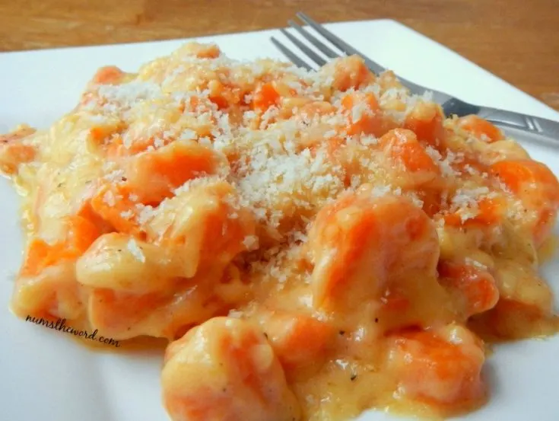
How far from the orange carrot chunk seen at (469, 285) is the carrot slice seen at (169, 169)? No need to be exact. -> 7 cm
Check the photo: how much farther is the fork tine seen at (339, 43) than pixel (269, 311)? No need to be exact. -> 11 cm
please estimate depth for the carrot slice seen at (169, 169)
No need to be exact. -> 21 cm
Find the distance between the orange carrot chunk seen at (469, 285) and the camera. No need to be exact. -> 21 cm
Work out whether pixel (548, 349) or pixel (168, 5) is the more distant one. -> pixel (168, 5)
